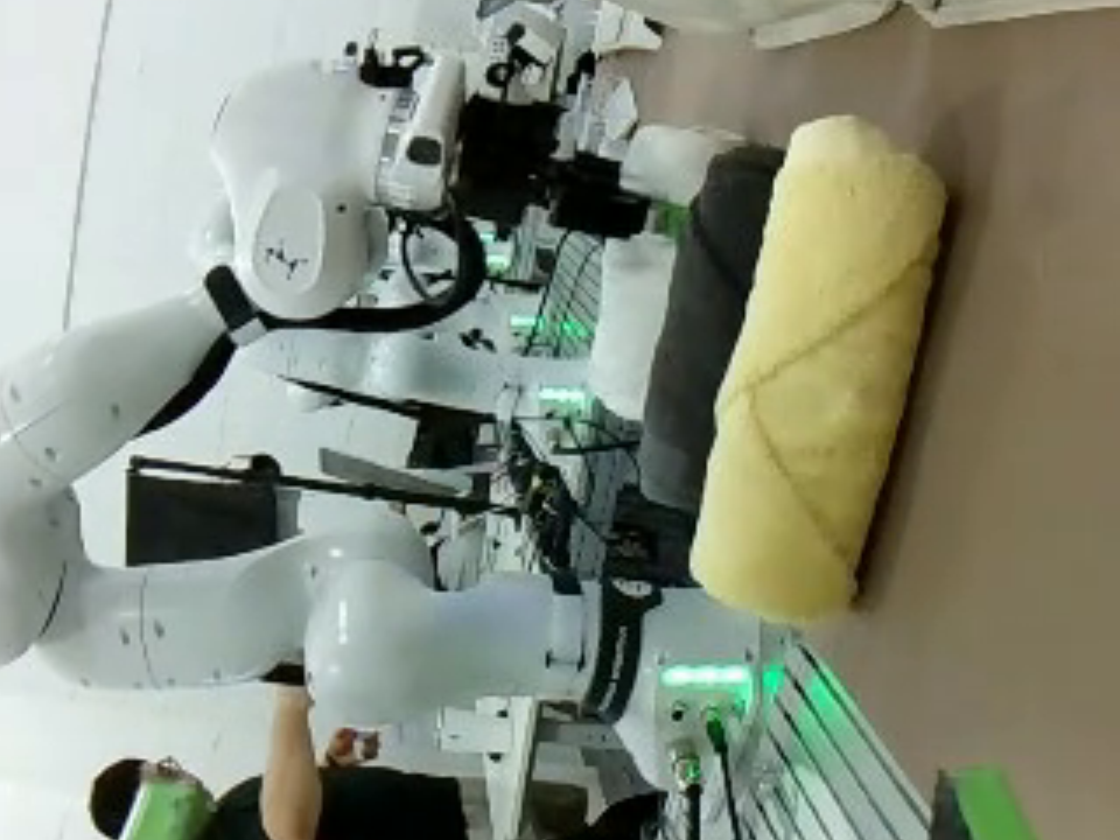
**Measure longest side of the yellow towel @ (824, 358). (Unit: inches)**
9.0 in.

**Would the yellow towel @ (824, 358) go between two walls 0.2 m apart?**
Yes.

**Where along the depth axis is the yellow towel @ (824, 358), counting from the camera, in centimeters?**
54.4 cm.

